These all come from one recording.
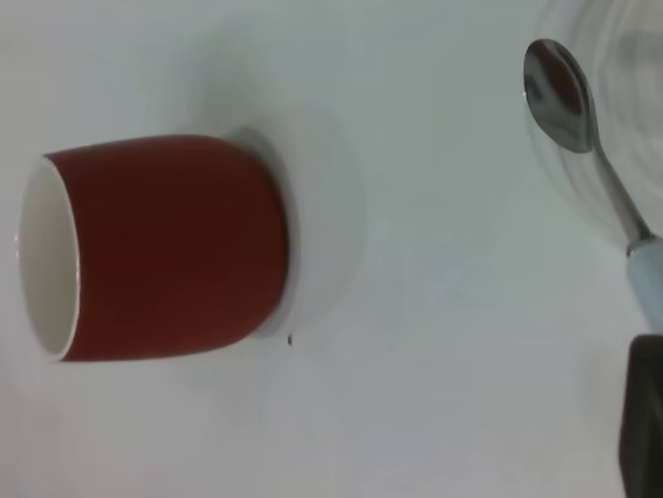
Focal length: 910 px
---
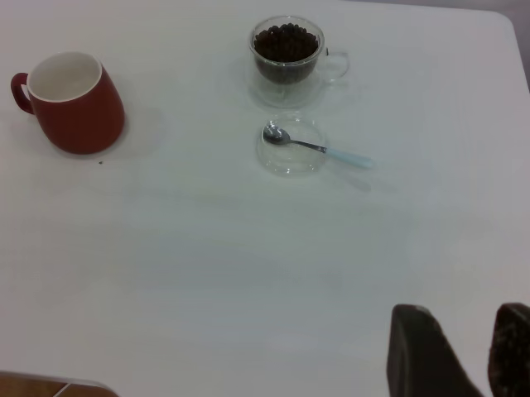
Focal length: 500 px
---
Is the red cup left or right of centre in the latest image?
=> Left
